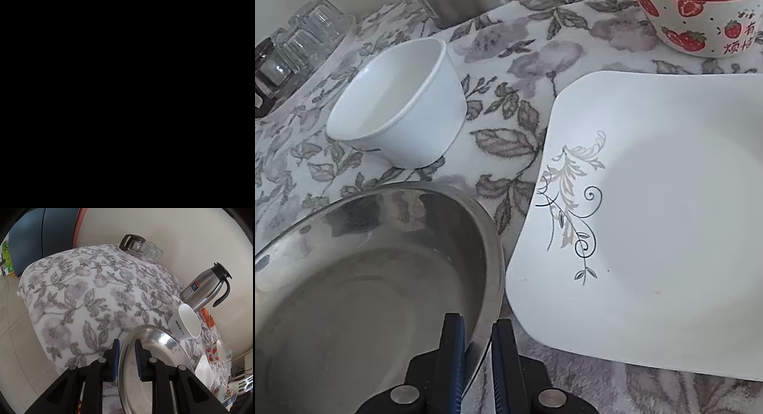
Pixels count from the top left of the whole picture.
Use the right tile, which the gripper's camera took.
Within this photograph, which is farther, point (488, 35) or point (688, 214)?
point (488, 35)

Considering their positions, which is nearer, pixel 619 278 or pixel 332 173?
pixel 619 278

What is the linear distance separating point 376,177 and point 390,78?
9.4 cm

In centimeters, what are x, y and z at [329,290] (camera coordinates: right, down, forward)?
(-11.6, 5.4, 20.9)

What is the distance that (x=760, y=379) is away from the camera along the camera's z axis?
0.339 feet

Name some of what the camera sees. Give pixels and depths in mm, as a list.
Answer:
- square white plate [688, 223]: 173 mm
- round steel plate [348, 288]: 204 mm

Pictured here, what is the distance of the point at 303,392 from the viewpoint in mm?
165

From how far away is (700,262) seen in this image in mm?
160

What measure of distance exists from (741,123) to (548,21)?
21.0 cm

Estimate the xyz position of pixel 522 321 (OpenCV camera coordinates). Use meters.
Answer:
(0.007, 0.051, 0.157)

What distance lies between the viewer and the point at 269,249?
223mm

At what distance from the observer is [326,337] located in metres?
0.187

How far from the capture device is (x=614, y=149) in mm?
211

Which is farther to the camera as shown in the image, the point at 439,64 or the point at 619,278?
the point at 439,64

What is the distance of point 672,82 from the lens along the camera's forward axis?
195mm

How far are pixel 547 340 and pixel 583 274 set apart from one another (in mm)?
42

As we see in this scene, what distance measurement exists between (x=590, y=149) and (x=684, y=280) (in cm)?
9.4

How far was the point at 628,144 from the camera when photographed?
8.25 inches
